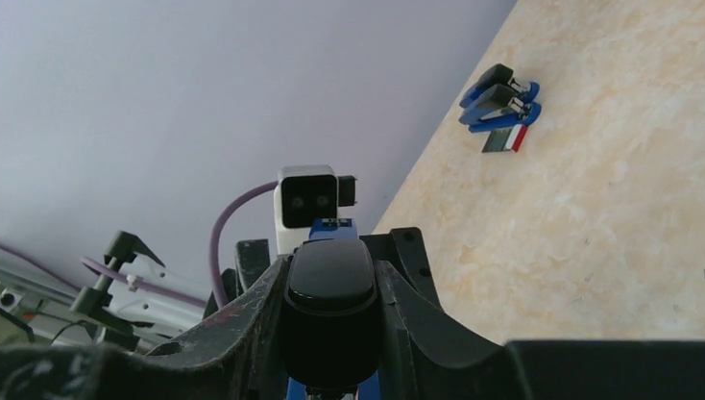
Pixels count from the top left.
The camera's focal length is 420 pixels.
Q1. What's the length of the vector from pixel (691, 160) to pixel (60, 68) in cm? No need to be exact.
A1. About 92 cm.

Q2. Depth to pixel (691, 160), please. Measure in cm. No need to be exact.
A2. About 35 cm.

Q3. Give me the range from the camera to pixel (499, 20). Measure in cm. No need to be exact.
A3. About 83 cm.

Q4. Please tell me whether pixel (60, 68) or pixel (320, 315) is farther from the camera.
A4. Pixel (60, 68).

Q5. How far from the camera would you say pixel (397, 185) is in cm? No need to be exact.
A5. About 91 cm.

